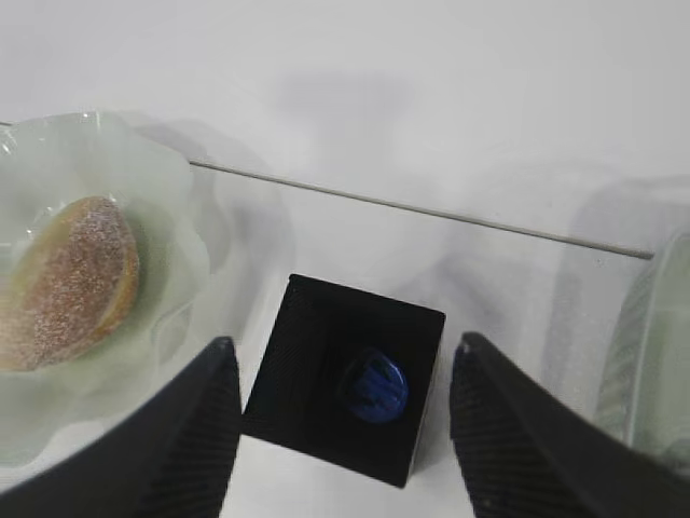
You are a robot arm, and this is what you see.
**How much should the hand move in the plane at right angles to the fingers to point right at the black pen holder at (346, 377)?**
right: 0.005 m, down: 0.128 m

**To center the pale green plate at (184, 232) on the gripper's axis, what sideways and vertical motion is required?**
left: 0.093 m, down: 0.059 m

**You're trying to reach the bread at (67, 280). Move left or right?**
left

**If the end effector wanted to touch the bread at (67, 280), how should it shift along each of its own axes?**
left: 0.155 m, down: 0.076 m, forward: 0.174 m

